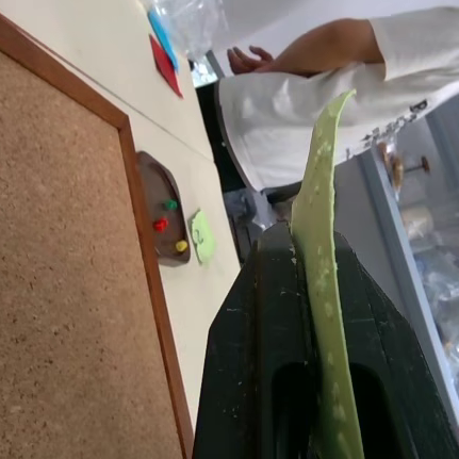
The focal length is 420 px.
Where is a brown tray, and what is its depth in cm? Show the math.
Position in the image: (157, 186)
Opposite edges: (154, 158), (176, 264)
Apparent size = √((176 − 154)² + (264 − 158)²) = 108 px
Real size ≈ 9.2 cm
Depth = focal length × real size / apparent size = 420 × 9.2 / 108 = 35.8 cm
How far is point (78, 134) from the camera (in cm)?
24.1
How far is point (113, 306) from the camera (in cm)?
22.5
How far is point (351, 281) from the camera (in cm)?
6.8
